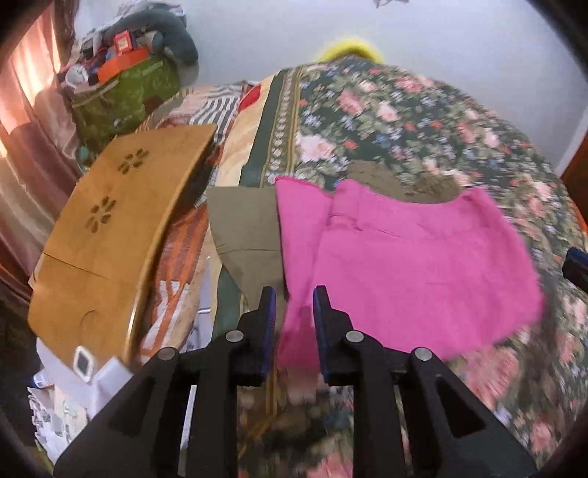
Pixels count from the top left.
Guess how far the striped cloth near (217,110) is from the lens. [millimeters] 494 mm.
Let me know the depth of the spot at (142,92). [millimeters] 730 mm.
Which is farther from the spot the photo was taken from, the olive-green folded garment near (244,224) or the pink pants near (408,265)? The olive-green folded garment.
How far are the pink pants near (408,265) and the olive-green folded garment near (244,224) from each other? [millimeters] 145 mm.
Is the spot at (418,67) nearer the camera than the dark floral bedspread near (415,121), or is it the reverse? The dark floral bedspread near (415,121).
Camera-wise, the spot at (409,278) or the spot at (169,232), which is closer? The spot at (409,278).
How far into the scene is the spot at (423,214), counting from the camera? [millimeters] 197 mm.
